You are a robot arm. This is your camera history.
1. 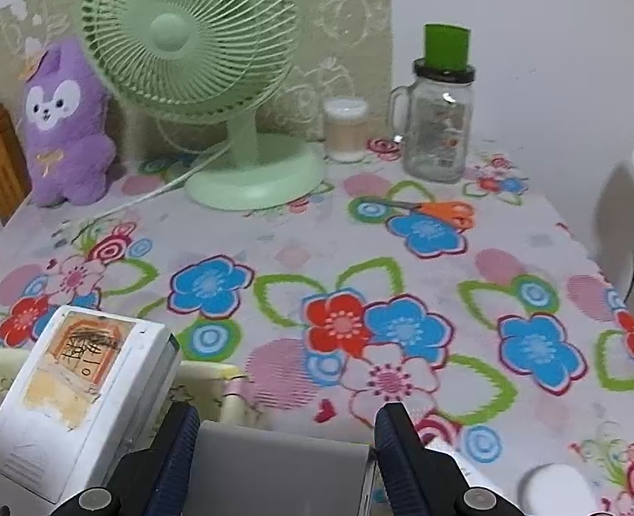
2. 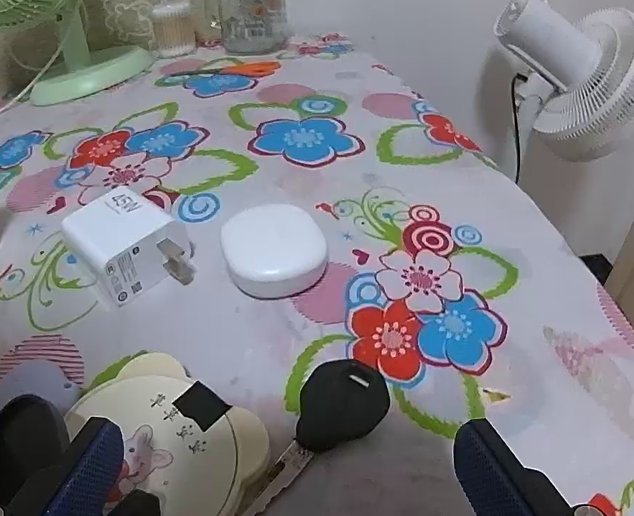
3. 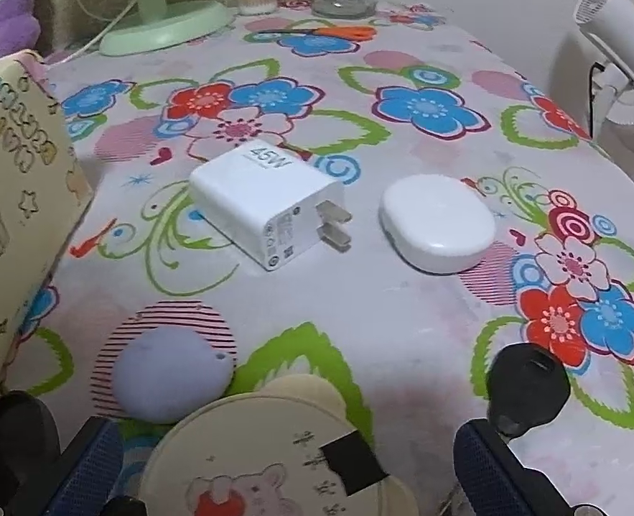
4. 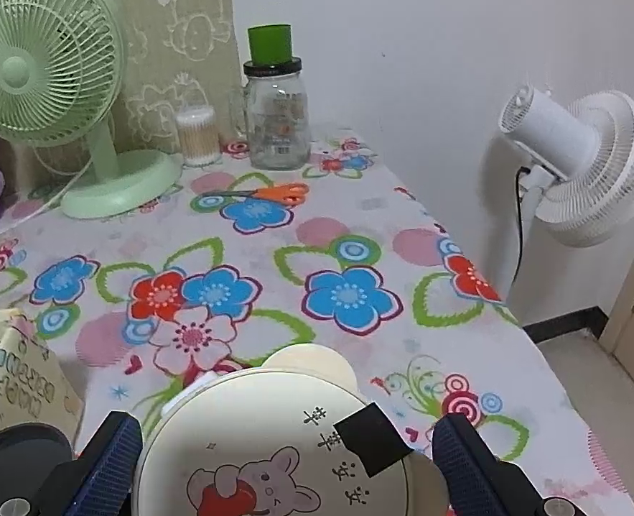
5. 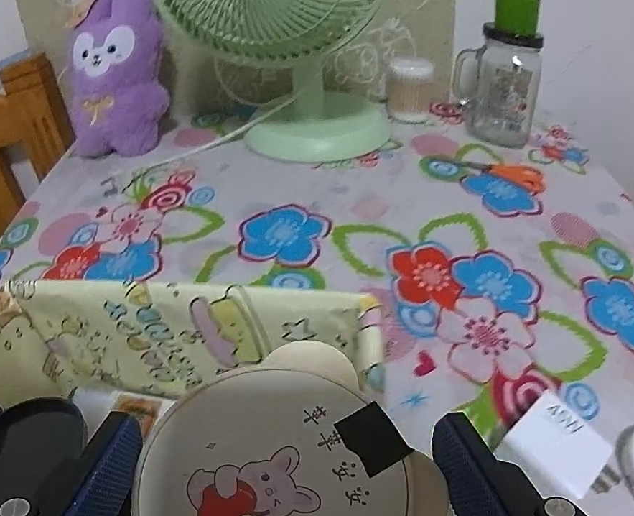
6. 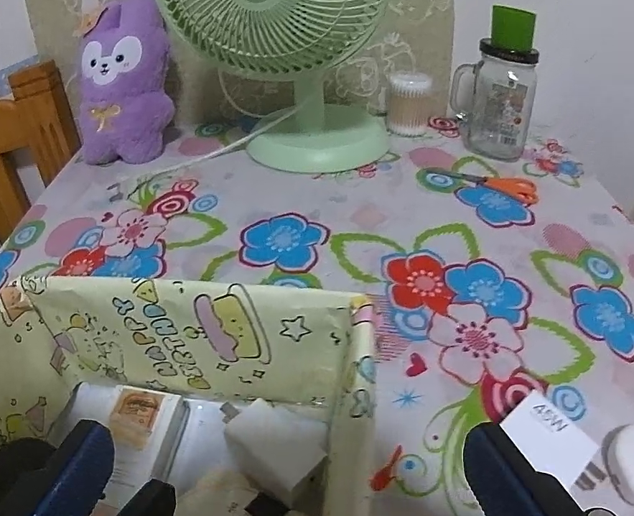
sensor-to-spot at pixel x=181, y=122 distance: 60.5 cm
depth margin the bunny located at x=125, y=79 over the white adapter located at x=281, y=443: 27.8 cm
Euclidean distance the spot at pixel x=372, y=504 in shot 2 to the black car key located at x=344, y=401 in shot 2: 3.7 cm
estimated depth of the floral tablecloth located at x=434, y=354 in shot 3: 15.4 cm
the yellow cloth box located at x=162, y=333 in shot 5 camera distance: 19.5 cm
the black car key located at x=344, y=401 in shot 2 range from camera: 14.7 cm
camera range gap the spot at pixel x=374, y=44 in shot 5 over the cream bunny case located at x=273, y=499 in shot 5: 44.7 cm
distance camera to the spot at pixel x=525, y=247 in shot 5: 34.6 cm
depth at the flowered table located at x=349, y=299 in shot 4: 35.9 cm
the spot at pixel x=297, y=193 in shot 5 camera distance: 41.4 cm
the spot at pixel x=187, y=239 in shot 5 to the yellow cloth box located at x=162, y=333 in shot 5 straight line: 18.0 cm
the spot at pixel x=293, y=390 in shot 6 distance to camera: 22.2 cm
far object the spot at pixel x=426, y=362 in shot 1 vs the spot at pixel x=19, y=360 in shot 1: The spot at pixel x=426, y=362 in shot 1
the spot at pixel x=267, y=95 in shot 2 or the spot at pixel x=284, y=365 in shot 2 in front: The spot at pixel x=284, y=365 in shot 2
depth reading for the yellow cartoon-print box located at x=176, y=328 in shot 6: 20.7 cm
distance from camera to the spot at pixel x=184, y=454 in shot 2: 12.9 cm
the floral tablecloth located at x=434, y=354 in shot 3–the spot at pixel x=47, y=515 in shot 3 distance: 13.2 cm
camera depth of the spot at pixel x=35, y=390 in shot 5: 20.1 cm
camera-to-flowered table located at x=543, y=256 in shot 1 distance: 40.8 cm
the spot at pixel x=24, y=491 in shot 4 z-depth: 9.8 cm
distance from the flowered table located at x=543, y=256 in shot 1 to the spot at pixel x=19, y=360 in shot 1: 45.0 cm
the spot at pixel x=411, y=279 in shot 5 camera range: 32.2 cm
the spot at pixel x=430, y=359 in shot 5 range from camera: 26.6 cm
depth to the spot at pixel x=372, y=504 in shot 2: 12.4 cm
